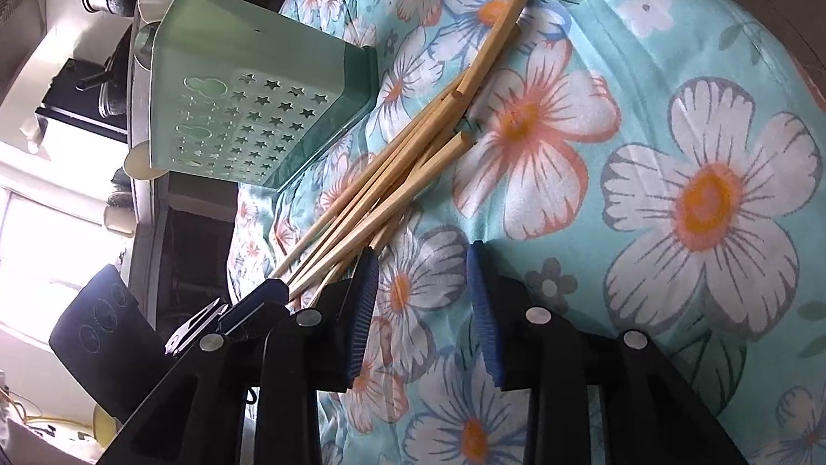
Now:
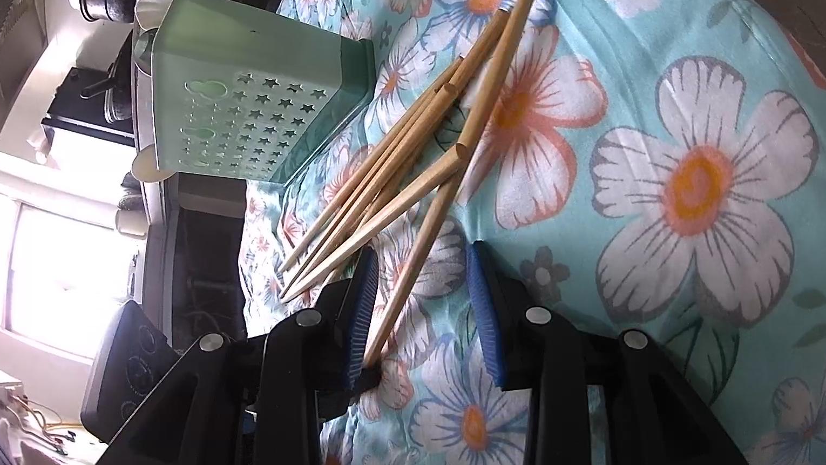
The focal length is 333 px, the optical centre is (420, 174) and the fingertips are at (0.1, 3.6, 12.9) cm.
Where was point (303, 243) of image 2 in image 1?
[296, 250]
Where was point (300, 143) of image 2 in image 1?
[297, 149]
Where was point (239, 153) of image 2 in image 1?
[234, 155]
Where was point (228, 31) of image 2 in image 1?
[231, 29]
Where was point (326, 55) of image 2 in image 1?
[329, 60]
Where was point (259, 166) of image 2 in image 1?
[254, 169]
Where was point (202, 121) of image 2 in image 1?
[199, 120]
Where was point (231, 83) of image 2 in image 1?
[232, 82]
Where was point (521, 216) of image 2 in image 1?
[530, 228]
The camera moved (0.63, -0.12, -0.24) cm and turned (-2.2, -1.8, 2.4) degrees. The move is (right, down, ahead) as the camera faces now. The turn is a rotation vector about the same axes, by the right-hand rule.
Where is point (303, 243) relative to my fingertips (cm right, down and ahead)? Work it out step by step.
Match in image 1: (296, 250)
Lens distortion: small
Corrected for the turn = (296, 250) rotated by (2.2, 1.8, -2.4) degrees = (312, 241)
Parallax in x = 312 - 303 = 9 px, too small to triangulate
Estimated depth ≈ 24.3 cm
Right of the camera ≈ -9.1 cm
Down from the camera ≈ 5.4 cm
Offset = (right, down, depth) - fingertips = (-9.1, 5.4, 24.3) - (0.1, 3.6, 12.9) = (-9.2, 1.8, 11.4) cm
Between the fingers? no
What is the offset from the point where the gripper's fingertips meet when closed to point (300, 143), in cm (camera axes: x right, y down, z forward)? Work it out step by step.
Match in image 1: (297, 149)
Lens distortion: small
Corrected for the turn = (297, 149) rotated by (2.2, 1.8, -2.4) degrees = (307, 141)
Parallax in x = 307 - 300 = 7 px, too small to triangulate
Estimated depth ≈ 26.4 cm
Right of the camera ≈ -9.9 cm
Down from the camera ≈ -2.5 cm
Offset = (right, down, depth) - fingertips = (-9.9, -2.5, 26.4) - (0.1, 3.6, 12.9) = (-10.0, -6.1, 13.5) cm
Between the fingers? no
